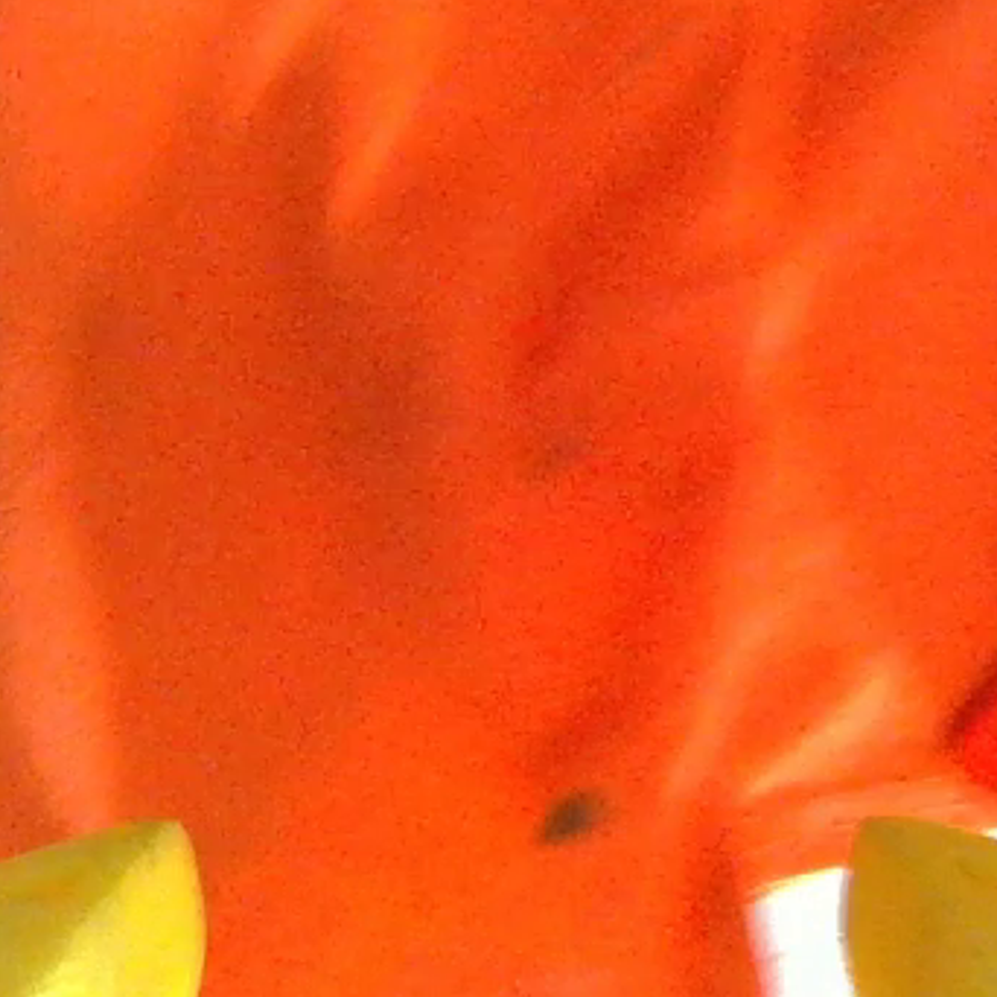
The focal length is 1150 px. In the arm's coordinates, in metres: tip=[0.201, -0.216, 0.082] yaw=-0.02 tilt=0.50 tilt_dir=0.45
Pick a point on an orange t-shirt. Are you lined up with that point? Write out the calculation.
Orange t-shirt: at (645, 287)
Going straight down, the gripper lands at: (316, 642)
Gap right in the image ≈ 0.045 m
Gap up in the image ≈ 0.042 m
Image right, in the arm's axes = (cos(yaw), sin(yaw)) = (cos(-0.02), sin(-0.02)) = (1.000, -0.020)
Image up, in the arm's axes = (-sin(yaw), cos(yaw)) = (0.020, 1.000)
Move = gap right × image right + gap up × image up = 0.045 × (1.000, -0.020) + 0.042 × (0.020, 1.000) = (0.046, 0.041) m
Target = tip + move = (0.201, -0.216) + (0.046, 0.041) = (0.247, -0.175) m
Distance to move = √(0.046² + 0.041²) = 0.062 m
Lined up (within 0.02 m)? 0.062 ≥ 0.02, so no
